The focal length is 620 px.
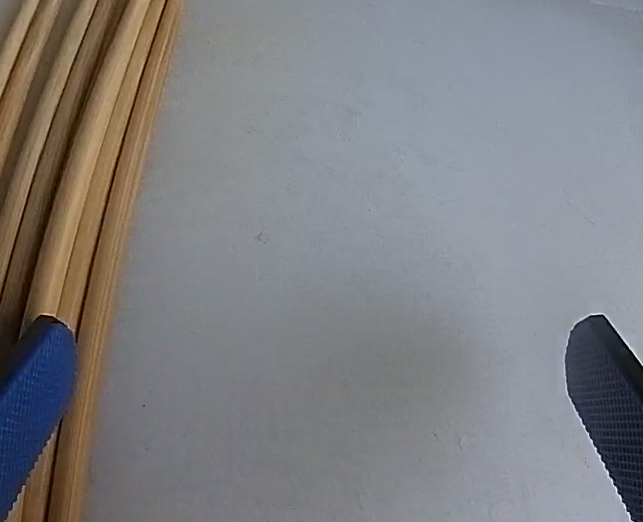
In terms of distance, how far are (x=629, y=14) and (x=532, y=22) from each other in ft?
0.13

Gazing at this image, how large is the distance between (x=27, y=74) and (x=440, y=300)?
0.13m

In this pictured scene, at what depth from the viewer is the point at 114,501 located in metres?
0.12

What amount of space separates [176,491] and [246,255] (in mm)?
57

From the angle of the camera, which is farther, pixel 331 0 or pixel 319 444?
pixel 331 0

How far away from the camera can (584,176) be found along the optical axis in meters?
0.15

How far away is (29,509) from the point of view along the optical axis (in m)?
0.11

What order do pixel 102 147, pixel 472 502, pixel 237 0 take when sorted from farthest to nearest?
1. pixel 237 0
2. pixel 102 147
3. pixel 472 502

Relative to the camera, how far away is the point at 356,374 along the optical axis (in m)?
0.13

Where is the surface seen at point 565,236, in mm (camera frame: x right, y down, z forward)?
(61, -5, 146)

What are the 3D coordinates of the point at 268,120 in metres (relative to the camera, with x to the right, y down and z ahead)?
(-0.014, -0.037, 0.158)

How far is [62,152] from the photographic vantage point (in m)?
0.15

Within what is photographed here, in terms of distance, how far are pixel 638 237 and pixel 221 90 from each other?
11.9cm

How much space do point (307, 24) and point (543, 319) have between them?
0.11 meters

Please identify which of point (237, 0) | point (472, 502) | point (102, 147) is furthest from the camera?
point (237, 0)

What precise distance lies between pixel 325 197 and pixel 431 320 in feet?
0.13

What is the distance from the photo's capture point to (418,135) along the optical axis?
0.514ft

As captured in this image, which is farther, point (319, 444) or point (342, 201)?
point (342, 201)

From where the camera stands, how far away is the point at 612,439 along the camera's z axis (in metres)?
0.09

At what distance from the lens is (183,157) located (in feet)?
0.50

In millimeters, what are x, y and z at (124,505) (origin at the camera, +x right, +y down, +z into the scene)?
(-42, 54, 121)

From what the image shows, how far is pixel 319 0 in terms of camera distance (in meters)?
0.17

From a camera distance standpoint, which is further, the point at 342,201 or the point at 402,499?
the point at 342,201
